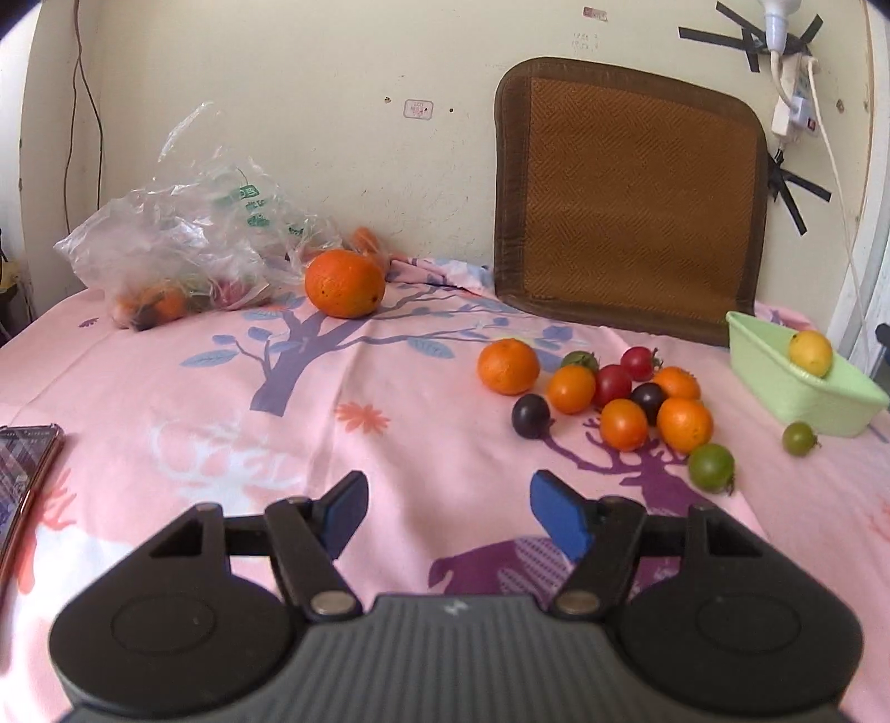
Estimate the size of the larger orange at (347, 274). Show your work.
True size ≈ 6.0 cm
Edges: (336, 317), (353, 251)
Apparent size = √((353 - 336)² + (317 - 251)²) = 68 px
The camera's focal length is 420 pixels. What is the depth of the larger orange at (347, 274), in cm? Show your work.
Depth = focal length · true size / apparent size = 420 · 6.0 / 68 = 37.1 cm
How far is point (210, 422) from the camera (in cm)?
21.6
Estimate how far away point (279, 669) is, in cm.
4.3
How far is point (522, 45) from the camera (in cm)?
36.9
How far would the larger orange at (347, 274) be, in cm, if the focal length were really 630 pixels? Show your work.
Depth = focal length · true size / apparent size = 630 · 6.0 / 68 = 55.6 cm
